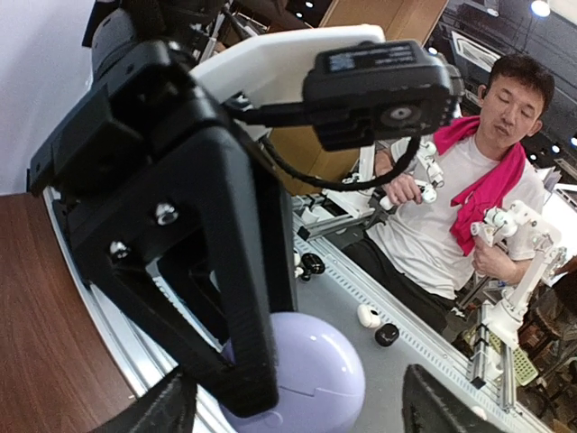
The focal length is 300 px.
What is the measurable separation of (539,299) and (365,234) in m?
1.766

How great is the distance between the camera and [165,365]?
1.031 ft

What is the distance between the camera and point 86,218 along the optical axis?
0.265 feet

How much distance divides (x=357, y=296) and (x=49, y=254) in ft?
1.888

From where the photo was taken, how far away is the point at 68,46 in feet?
1.163

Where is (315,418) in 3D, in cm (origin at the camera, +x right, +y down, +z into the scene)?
(0.6, 5.9, 8.0)

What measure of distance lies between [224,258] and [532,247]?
907 mm

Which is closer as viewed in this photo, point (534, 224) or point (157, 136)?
point (157, 136)

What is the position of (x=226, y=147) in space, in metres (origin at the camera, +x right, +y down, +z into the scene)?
(-0.019, -0.021, 0.077)

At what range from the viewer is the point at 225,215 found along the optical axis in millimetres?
75

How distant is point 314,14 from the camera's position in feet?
11.406

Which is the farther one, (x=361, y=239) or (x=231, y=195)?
(x=361, y=239)

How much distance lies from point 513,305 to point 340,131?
0.900 metres

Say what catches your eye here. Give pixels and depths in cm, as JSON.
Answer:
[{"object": "case", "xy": [315, 378], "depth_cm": 8.3}]

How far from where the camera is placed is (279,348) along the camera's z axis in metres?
0.086

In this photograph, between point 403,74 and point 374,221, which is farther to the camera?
point 374,221

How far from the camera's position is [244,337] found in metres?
0.077

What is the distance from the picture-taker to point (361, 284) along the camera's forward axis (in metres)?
0.672
